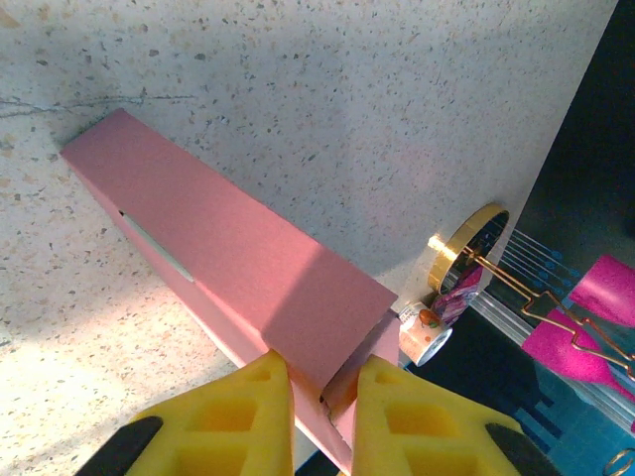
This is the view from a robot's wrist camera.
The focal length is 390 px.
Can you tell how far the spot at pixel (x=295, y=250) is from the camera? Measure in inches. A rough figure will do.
Approx. 4 in
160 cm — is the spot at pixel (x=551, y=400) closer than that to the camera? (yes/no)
Yes
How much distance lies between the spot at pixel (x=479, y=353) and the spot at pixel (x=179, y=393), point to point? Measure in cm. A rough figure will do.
Approx. 80 cm
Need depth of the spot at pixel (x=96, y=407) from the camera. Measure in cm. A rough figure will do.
Approx. 24 cm
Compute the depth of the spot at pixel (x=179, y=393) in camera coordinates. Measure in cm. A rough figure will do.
Approx. 30 cm
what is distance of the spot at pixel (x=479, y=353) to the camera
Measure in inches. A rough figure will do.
Approx. 36 in
